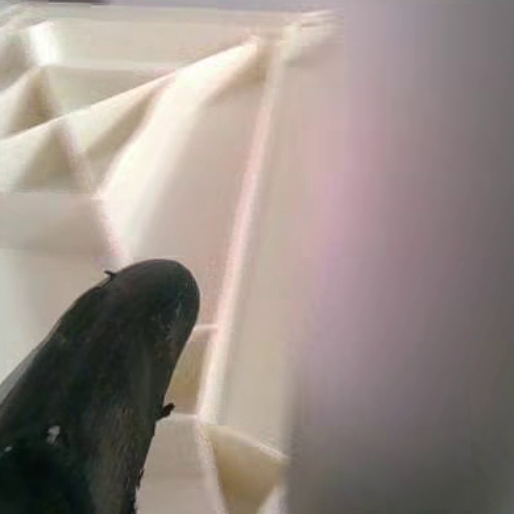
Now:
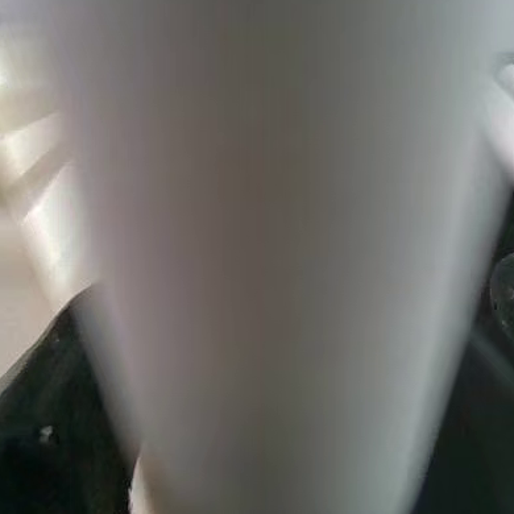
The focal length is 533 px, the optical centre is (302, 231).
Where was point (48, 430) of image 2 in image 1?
on the gripper
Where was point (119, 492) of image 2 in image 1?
on the gripper
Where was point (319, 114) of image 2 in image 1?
out of view
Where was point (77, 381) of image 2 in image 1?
on the gripper
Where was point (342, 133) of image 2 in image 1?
out of view
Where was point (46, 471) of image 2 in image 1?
on the gripper
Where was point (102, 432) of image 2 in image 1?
on the gripper
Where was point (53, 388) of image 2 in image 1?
on the gripper
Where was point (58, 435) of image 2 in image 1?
on the gripper
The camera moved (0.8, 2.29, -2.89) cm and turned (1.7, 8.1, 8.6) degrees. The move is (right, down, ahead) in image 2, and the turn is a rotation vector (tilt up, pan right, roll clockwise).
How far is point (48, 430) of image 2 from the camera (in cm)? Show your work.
Match in image 1: it moves with the camera, so can't triangulate
Estimated depth ≈ 6.2 cm
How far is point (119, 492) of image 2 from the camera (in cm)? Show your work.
Match in image 1: it moves with the camera, so can't triangulate
Estimated depth ≈ 6.9 cm
